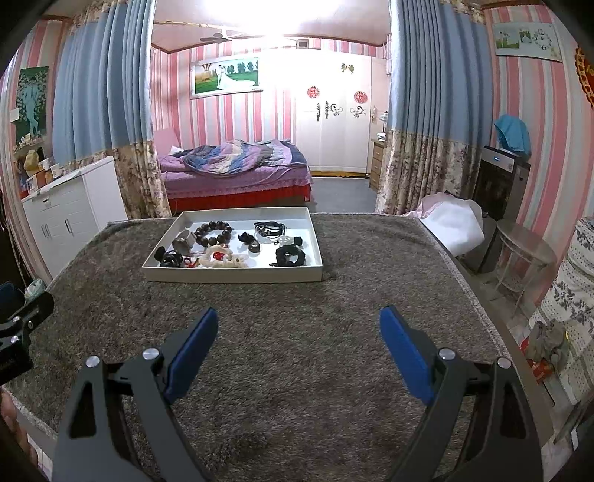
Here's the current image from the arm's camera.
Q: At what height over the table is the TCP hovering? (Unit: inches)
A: 6.3
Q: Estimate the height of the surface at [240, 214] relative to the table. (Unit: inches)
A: 0.7
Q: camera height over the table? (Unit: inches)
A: 10.3
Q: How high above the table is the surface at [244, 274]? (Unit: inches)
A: 0.8
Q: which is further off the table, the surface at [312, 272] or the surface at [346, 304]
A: surface at [312, 272]
